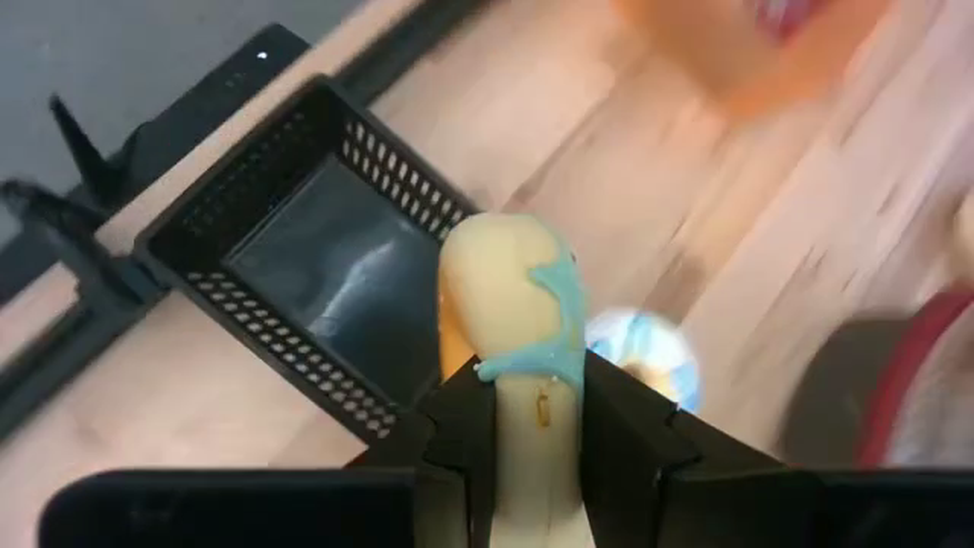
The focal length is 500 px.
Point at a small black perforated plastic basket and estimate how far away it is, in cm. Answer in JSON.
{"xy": [296, 241], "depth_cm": 25.8}
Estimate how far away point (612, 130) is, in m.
0.314
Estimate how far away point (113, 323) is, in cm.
22.0
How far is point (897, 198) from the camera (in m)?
0.357
